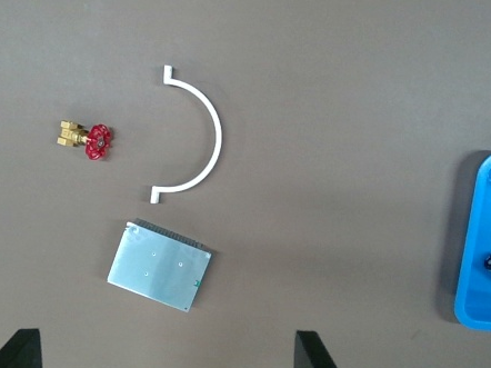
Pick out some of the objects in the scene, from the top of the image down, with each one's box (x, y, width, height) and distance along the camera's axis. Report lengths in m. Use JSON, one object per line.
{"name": "white curved handle", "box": [150, 66, 72, 137], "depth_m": 0.628}
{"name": "brass valve", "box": [57, 120, 55, 40], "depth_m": 0.606}
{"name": "silver metal box", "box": [108, 219, 104, 92], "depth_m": 0.632}

